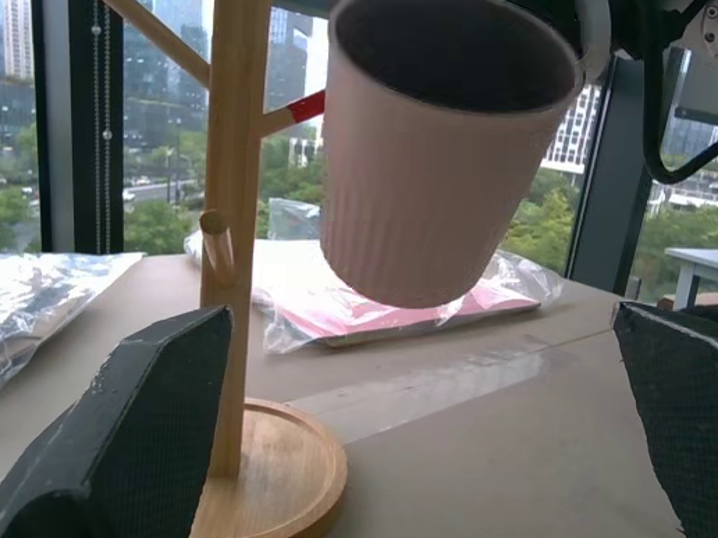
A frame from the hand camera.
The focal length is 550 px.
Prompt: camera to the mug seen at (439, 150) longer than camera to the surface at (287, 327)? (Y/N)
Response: N

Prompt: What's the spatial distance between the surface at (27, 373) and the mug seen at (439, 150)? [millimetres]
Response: Close to 317 millimetres.

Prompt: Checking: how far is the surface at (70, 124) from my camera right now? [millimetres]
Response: I'd estimate 751 millimetres.

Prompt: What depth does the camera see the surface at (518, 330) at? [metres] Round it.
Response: That's 0.55 metres.

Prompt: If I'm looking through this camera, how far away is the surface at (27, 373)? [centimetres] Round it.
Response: The surface at (27, 373) sits about 35 centimetres away.

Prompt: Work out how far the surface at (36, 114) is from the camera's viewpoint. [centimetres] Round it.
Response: It's about 85 centimetres away.

